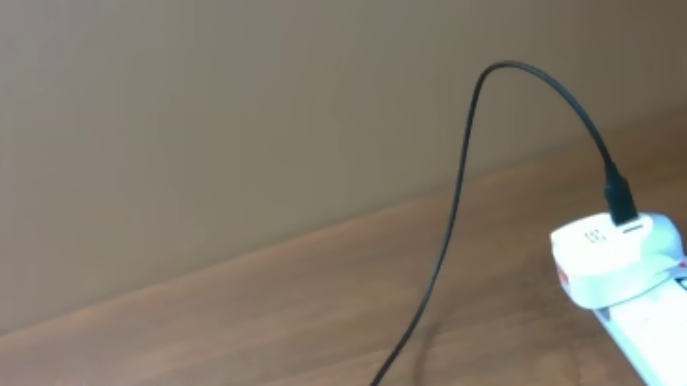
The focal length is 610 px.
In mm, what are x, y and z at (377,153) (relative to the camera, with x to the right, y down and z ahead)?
(36, -40, 620)

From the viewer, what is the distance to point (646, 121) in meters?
0.588

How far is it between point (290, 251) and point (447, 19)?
0.275 metres

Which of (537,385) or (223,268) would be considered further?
(223,268)

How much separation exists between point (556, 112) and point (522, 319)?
0.903 ft

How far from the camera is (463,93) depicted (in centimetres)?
59.3

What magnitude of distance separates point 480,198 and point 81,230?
1.368ft

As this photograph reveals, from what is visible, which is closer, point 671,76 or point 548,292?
point 548,292

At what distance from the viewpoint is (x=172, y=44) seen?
58.4 centimetres

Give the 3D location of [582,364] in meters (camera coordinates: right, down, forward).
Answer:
(0.139, 0.099, 0.341)

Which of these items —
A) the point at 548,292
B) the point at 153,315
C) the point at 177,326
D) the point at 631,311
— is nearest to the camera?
the point at 631,311

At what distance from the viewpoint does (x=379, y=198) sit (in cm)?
63.9

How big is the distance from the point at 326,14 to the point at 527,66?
195 millimetres

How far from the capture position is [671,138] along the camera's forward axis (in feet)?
1.778

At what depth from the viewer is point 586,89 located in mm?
587

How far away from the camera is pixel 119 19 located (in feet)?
1.895

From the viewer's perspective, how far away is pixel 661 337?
0.303 meters

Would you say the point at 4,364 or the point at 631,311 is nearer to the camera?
the point at 631,311

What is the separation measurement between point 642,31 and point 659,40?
2.0cm

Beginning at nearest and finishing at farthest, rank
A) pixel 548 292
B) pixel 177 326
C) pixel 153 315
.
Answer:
pixel 548 292, pixel 177 326, pixel 153 315

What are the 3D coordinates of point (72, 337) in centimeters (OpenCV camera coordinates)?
(-27.4, 14.8, 64.1)

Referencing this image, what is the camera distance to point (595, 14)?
0.559 meters

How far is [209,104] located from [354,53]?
149 millimetres
